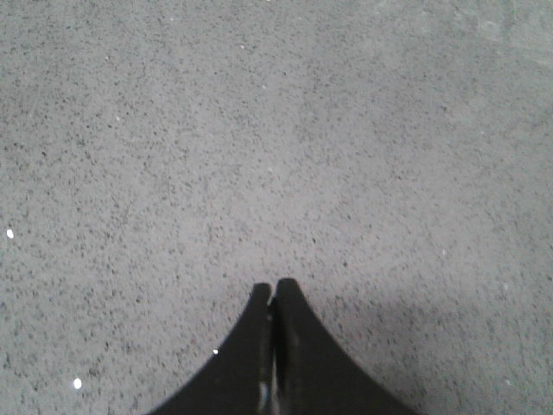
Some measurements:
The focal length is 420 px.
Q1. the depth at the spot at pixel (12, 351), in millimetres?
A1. ~248 millimetres.

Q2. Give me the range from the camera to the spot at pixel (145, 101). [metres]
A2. ~0.344 metres.

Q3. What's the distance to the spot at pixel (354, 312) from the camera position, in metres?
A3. ~0.280 metres.

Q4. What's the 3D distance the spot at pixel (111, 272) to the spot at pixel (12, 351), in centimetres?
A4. ~6.8 centimetres.

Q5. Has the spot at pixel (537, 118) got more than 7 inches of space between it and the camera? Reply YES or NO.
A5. YES.

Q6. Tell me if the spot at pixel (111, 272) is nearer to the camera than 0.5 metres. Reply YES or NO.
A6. YES.

